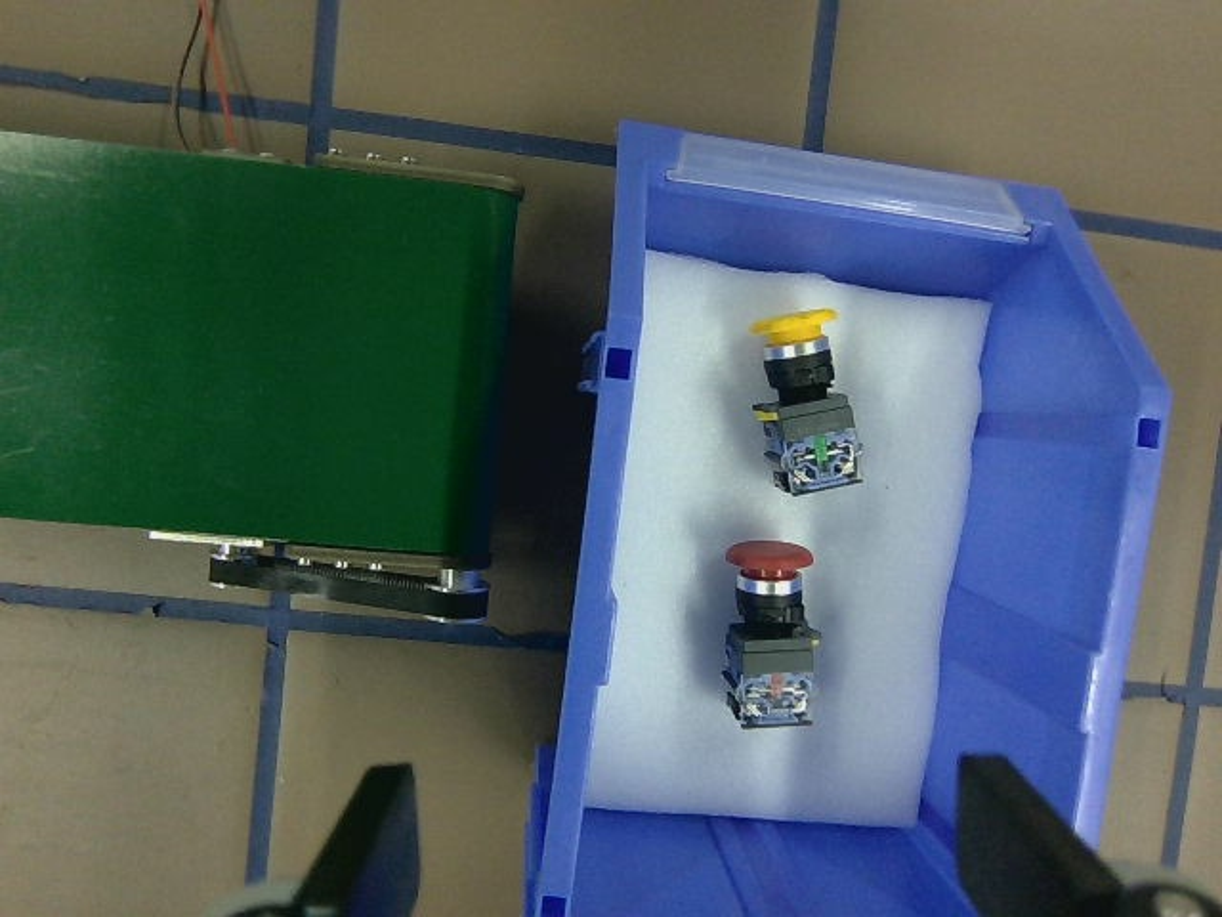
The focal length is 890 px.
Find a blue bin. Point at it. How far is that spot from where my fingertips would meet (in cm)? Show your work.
Where the fingertips would meet: pixel (680, 778), depth ≈ 16.0 cm
Blue bin: pixel (1066, 449), depth ≈ 35.7 cm
Forward = object depth - fingertip depth = 35.7 - 16.0 = 19.7 cm
Right of the fingertips ≈ 17.0 cm
Down from the fingertips ≈ -6.1 cm
Distance = sqrt(forward^2 + right^2 + down^2) = sqrt(19.7^2 + 17.0^2 + (-6.1)^2) = 26.7 cm
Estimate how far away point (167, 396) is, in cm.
35.5
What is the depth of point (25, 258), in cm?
34.8
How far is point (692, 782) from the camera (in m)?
0.420
